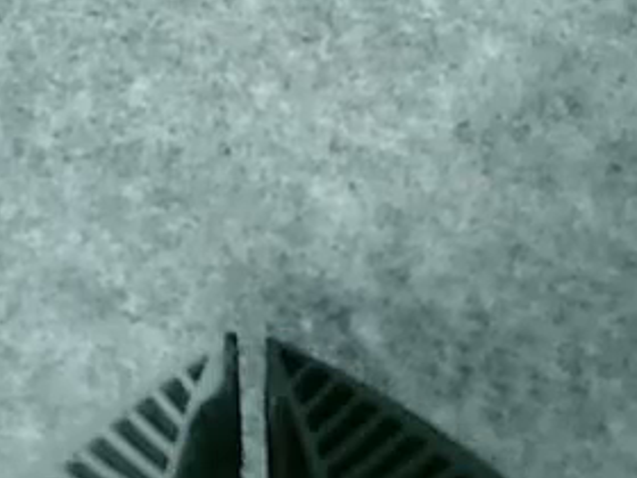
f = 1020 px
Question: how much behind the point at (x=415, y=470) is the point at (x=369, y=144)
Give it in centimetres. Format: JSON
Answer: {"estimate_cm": 3.6}

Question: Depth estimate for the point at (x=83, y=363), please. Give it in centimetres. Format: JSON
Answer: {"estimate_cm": 13.9}

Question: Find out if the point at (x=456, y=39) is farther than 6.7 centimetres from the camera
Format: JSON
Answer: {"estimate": true}

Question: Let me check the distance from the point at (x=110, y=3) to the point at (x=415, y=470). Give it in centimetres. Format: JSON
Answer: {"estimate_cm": 7.3}

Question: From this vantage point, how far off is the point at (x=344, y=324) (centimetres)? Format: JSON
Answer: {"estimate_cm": 14.0}

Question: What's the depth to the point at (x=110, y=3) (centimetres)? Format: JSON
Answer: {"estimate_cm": 13.5}

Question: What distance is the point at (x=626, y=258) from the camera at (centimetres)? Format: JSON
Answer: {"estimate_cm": 14.1}

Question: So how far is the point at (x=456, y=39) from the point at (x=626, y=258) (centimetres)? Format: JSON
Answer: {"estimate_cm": 3.8}

